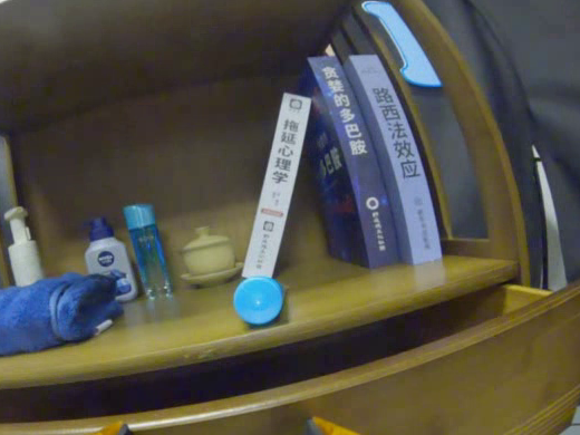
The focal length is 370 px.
(1) Looking at this photo, would you say the spot at (235, 182) is nearer to the camera than the spot at (356, 223)? Format: JSON
Solution: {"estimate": false}
(2) As seen in the photo, which lies farther from the camera: the spot at (103, 123) or the spot at (310, 406)? Format: JSON
Solution: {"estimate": "spot at (103, 123)"}
(3) If I'm looking through this camera, how far away is the spot at (5, 102)? I need it in cm. Format: JSON
Solution: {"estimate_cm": 38}
